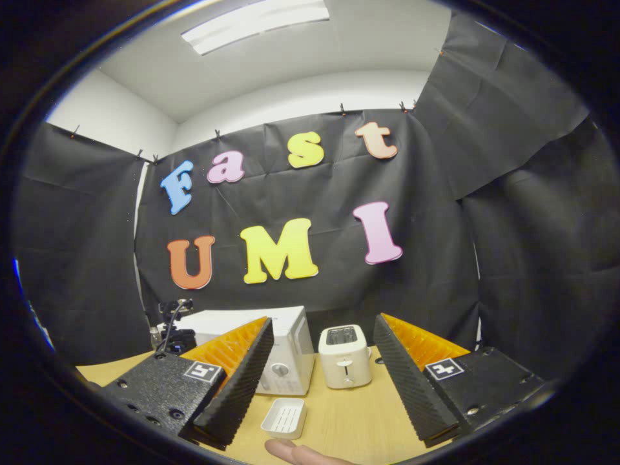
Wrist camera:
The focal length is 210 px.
**Question:** distance camera the spot at pixel 475,131
Use centimeters.
**Answer:** ~54.1 cm

**Question:** Of the spot at pixel 426,294 and the spot at pixel 290,371, which one is farther from the camera?
**Answer:** the spot at pixel 426,294

**Question:** In this image, which is closer: the microwave near 293,349 or the spot at pixel 278,265?
**Answer:** the microwave near 293,349

**Question:** How far off is the spot at pixel 426,294 from the white toaster near 343,356 in centimeters?
**Answer:** ~55.8 cm

